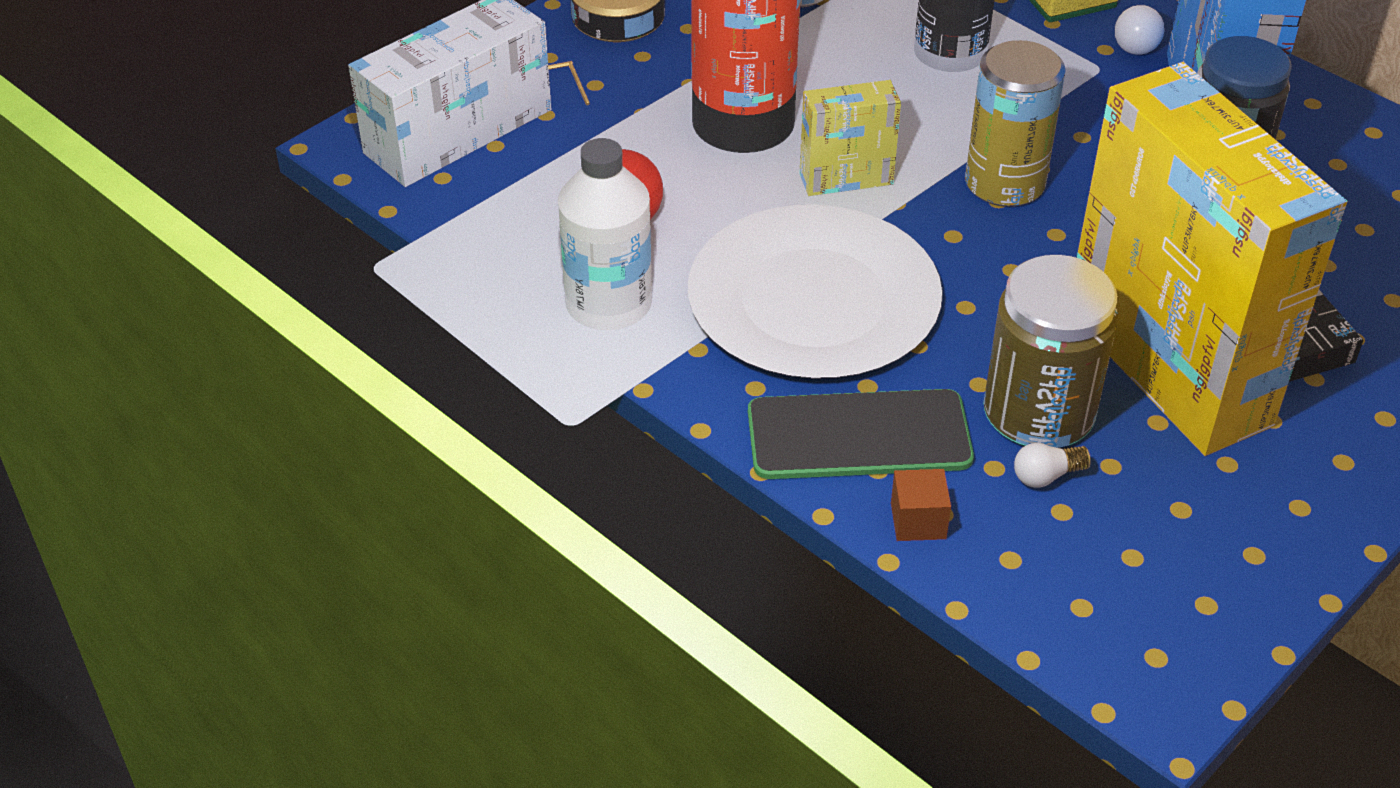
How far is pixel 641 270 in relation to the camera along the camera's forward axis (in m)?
1.384

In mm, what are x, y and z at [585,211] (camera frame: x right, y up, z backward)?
(-82, 131, -1337)

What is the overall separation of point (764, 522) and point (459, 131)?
80.5 centimetres

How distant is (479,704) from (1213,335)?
56.6 centimetres

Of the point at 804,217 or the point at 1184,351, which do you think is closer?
the point at 1184,351

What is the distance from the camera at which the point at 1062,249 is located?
1.474 metres

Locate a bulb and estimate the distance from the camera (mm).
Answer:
[1048, 463], 1279 mm

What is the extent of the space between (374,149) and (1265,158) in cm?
71.7

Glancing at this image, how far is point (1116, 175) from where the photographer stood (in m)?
1.300

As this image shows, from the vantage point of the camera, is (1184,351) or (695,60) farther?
(695,60)

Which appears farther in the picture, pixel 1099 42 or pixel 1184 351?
pixel 1099 42

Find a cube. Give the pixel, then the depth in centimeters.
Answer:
[920,505], 124.4 centimeters

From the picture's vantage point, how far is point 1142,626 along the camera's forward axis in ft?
3.991

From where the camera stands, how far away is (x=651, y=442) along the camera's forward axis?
2284 millimetres

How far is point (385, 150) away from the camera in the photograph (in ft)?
4.988

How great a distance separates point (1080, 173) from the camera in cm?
153.9

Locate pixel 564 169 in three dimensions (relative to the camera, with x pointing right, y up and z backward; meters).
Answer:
(-0.113, 0.187, -1.543)

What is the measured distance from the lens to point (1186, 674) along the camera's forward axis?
46.85 inches

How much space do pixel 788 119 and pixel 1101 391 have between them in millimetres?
396
